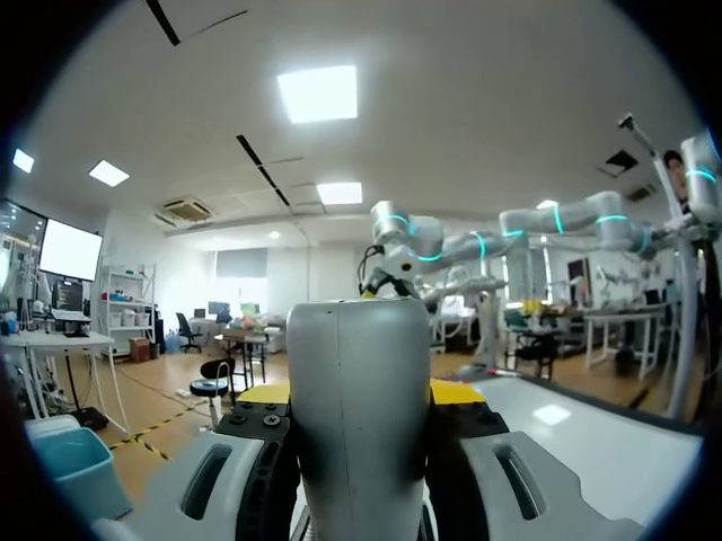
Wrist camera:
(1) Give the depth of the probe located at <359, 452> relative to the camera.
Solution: 0.068 m.
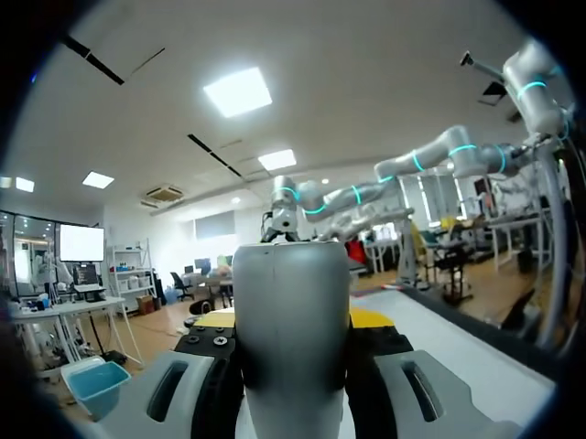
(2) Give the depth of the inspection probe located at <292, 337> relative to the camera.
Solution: 0.070 m.
